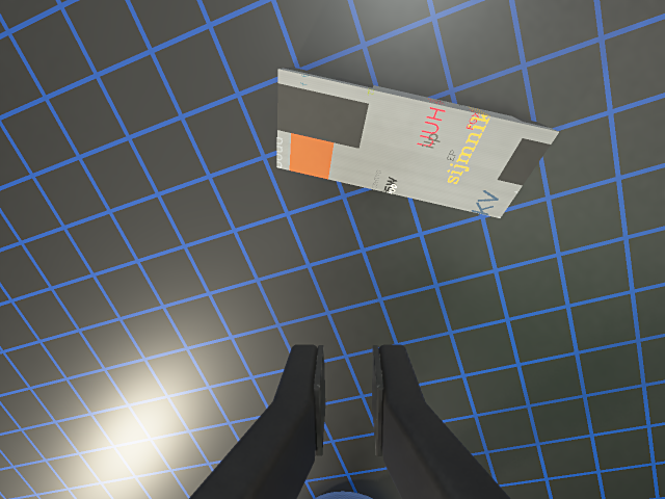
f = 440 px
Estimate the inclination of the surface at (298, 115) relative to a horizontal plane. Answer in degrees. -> 31
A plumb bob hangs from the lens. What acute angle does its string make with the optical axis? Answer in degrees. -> 25
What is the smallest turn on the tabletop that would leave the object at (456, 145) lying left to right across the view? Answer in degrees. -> 11
